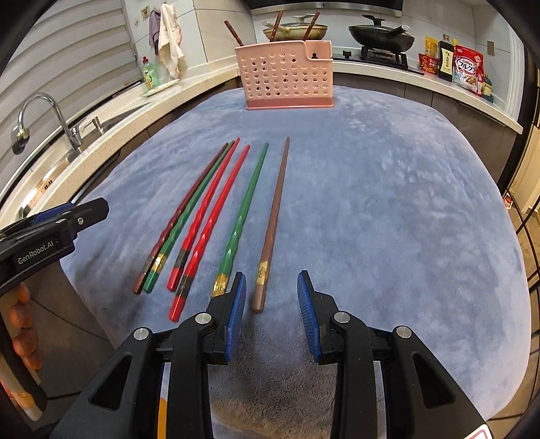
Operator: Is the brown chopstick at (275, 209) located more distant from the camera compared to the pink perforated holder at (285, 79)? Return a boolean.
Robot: false
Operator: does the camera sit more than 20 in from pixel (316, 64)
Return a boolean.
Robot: false
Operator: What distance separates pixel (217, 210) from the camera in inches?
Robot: 8
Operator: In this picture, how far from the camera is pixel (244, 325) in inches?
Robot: 5
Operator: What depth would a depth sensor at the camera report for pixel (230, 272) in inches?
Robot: 6
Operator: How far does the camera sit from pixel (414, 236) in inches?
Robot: 6
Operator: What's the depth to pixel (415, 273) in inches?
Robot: 5
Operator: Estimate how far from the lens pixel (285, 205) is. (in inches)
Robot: 8
